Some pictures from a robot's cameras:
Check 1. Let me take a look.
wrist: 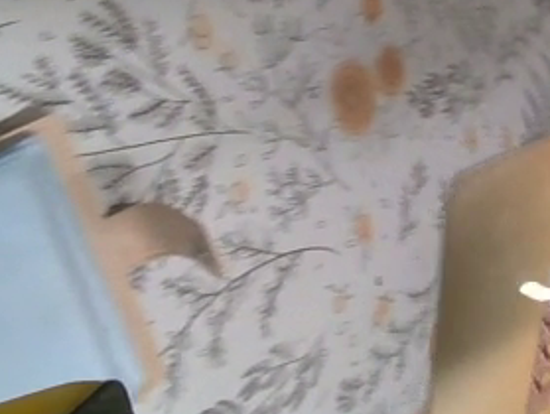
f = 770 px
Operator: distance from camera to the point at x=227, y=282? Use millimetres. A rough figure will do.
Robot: About 323 mm.
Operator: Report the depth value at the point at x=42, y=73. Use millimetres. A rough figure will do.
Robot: About 257 mm.
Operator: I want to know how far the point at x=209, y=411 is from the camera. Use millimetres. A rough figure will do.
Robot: About 316 mm.
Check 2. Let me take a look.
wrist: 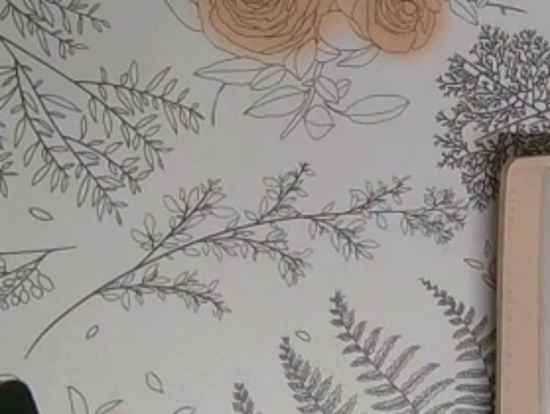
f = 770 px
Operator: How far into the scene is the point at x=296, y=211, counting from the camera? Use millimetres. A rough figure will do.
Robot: About 225 mm.
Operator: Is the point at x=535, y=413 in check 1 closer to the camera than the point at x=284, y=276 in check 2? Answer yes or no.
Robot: Yes.
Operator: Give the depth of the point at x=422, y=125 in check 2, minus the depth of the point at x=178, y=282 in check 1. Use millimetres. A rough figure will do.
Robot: -70 mm.
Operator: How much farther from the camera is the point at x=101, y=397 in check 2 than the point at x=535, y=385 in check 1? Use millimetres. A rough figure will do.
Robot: 106 mm.
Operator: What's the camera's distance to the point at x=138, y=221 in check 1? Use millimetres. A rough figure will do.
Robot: About 286 mm.
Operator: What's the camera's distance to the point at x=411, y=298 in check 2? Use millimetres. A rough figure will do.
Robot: About 239 mm.
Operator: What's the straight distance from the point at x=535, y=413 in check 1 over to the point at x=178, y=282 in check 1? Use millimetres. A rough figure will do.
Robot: About 202 mm.
